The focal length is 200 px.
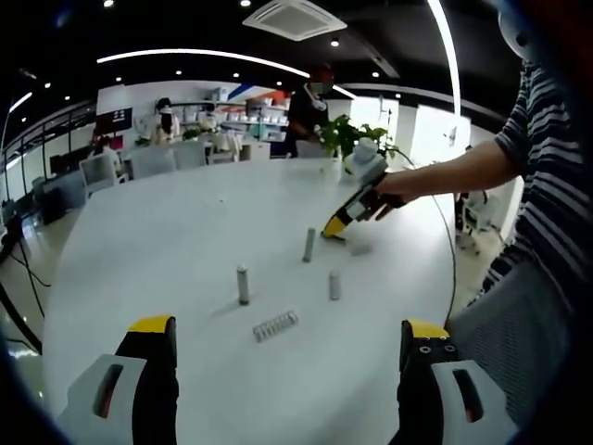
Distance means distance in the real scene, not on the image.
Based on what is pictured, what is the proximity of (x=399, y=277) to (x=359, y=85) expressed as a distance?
19.389ft

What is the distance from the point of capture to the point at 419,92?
10.478ft

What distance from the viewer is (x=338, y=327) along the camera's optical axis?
21.6cm

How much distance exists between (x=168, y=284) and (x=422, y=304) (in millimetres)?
391

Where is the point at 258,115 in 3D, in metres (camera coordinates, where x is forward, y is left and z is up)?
(3.535, 0.733, 2.385)

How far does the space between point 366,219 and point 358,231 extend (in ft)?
0.310

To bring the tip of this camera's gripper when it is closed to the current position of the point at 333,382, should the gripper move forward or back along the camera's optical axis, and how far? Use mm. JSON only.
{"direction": "forward", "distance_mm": 36}

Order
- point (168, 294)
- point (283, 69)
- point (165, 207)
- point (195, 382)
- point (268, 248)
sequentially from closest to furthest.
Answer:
point (195, 382) < point (168, 294) < point (268, 248) < point (165, 207) < point (283, 69)

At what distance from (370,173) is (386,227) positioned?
0.221m

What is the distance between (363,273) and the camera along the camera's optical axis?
31.5cm

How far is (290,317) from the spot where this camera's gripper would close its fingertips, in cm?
12.0

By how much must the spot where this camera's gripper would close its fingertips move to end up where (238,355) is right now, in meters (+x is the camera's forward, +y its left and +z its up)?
(0.055, 0.061, -0.073)

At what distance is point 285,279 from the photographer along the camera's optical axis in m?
0.288

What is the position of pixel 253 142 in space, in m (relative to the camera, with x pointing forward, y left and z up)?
(2.885, 0.641, 1.413)

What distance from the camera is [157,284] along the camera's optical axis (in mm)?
237

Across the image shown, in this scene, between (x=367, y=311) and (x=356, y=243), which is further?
(x=356, y=243)

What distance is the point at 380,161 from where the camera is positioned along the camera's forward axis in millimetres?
311

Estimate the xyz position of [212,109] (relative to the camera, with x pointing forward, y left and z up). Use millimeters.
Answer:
(3996, 2044, 3054)

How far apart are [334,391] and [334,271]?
7.76 inches

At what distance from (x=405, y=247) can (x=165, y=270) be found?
1.589 feet

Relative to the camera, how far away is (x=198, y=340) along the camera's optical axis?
17.7 centimetres

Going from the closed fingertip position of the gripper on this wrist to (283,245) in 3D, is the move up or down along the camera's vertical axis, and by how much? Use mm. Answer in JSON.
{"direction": "up", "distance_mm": 31}

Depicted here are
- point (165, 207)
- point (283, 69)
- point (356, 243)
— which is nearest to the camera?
point (356, 243)

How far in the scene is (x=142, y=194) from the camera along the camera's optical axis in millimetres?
572

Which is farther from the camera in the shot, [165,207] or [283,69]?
[283,69]

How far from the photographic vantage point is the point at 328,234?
39.1 cm

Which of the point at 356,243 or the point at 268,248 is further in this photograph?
the point at 356,243
